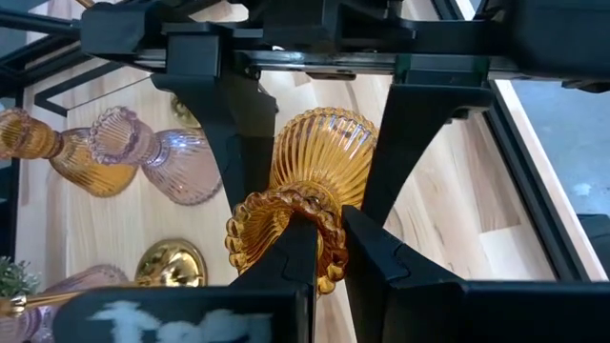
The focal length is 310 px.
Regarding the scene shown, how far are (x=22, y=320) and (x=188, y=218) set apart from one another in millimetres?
127

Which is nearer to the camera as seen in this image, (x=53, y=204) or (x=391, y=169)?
(x=391, y=169)

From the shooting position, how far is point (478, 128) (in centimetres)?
36.5

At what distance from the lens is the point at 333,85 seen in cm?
42.9

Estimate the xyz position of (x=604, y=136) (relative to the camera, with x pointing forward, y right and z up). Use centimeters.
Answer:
(107.3, 105.2, 11.8)

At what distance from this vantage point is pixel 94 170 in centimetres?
27.7

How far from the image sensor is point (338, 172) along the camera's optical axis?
0.121 meters

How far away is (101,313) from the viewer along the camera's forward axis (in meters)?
0.033

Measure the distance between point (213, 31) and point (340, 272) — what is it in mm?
100

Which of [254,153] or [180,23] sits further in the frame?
[254,153]

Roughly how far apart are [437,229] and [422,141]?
0.271 meters

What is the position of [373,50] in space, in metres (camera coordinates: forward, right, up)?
(0.113, 0.025, 0.044)

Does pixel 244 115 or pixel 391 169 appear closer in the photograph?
pixel 391 169

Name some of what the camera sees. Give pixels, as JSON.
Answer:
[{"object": "ribbed amber-orange glass candle holder", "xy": [305, 191]}]

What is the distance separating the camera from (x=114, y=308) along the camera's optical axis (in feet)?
0.108

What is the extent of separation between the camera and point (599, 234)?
58.4 centimetres

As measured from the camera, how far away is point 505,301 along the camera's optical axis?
0.035 m

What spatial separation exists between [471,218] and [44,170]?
26.46 inches
